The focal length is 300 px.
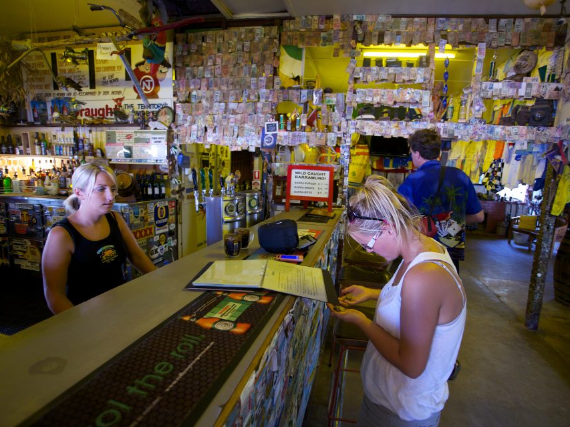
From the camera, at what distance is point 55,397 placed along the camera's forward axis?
63 cm

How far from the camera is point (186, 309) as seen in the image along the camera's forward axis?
3.41ft

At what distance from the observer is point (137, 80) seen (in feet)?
13.9

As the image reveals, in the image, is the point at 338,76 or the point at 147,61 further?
the point at 338,76

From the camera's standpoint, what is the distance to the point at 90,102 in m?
4.61

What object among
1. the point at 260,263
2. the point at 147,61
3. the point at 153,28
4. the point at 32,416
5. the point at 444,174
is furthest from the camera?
the point at 147,61

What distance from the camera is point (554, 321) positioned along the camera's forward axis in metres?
3.55

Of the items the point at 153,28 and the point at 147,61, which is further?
the point at 147,61

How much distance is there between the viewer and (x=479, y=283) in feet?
15.4

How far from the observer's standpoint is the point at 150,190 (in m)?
4.15

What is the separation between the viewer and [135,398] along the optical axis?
64cm

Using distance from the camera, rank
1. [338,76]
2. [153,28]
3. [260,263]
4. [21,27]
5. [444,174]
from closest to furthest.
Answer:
[260,263]
[444,174]
[153,28]
[21,27]
[338,76]

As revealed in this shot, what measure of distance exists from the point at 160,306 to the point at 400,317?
2.74ft

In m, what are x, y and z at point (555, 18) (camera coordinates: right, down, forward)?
(2.95, -2.13, 3.22)

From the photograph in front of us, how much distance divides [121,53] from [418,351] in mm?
4089

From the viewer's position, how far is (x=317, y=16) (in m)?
3.66

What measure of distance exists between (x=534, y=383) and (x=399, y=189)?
1.98 m

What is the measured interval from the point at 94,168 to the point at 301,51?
3.01m

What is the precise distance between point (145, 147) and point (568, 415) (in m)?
5.21

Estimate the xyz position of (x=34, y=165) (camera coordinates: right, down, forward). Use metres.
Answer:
(-4.15, -0.80, 5.13)

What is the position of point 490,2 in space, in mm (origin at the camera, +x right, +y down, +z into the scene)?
(2172, -2237, 3147)

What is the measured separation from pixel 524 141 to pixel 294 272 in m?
3.47

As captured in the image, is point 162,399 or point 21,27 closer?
point 162,399
